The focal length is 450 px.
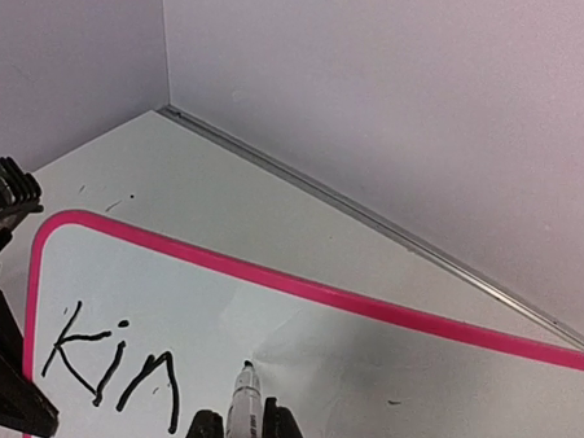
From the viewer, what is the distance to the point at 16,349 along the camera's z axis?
0.629ft

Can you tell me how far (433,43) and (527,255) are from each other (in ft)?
0.850

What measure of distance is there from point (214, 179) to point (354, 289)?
243 millimetres

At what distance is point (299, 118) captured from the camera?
1.940 feet

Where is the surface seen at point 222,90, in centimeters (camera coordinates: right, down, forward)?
(-10.5, -19.8, 65.8)

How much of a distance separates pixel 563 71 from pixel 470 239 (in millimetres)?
231

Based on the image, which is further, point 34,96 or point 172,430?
point 34,96

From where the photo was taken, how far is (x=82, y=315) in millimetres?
176

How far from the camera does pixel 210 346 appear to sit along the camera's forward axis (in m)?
0.164

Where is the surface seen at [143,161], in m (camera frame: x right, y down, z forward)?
(-0.210, -0.082, 0.604)

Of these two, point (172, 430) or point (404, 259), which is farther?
point (404, 259)

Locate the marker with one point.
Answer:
[245, 404]

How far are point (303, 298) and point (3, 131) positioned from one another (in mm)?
559

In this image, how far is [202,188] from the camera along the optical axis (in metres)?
0.573

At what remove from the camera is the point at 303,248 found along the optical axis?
511 millimetres

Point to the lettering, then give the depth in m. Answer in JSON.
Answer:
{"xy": [114, 364], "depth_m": 0.174}

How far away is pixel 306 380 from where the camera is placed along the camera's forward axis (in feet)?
0.518

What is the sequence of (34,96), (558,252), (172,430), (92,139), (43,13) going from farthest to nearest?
(92,139) → (34,96) → (43,13) → (558,252) → (172,430)

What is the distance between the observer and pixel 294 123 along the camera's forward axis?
0.603m
